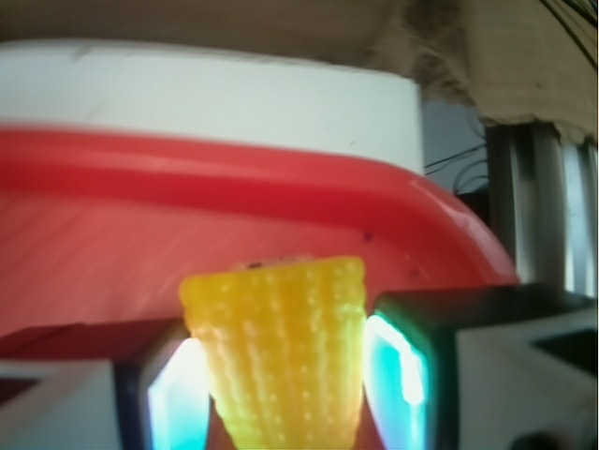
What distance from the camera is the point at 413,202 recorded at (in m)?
0.086

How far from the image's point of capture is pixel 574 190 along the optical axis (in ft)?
0.299

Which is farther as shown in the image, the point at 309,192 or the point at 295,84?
the point at 295,84

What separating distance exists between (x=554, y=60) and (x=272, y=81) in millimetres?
99

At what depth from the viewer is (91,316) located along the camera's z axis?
0.084m

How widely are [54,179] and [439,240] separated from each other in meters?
0.112

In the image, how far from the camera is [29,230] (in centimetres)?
8.6

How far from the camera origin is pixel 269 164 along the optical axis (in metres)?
0.083

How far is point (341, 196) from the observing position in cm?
8.7

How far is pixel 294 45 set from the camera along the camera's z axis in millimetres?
114

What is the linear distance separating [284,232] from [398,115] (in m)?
0.063

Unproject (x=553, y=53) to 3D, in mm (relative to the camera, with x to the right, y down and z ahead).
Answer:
(95, -62, 95)

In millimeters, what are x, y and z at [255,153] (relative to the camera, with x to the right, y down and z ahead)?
(-8, -20, 83)

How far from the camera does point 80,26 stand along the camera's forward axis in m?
0.106

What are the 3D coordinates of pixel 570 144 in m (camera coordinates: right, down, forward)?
(0.094, -0.028, 0.092)

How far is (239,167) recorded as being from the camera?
0.082 metres

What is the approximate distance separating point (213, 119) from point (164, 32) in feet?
0.143

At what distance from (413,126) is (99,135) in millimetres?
103

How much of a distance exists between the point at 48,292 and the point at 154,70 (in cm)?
7.9

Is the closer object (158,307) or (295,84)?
(158,307)
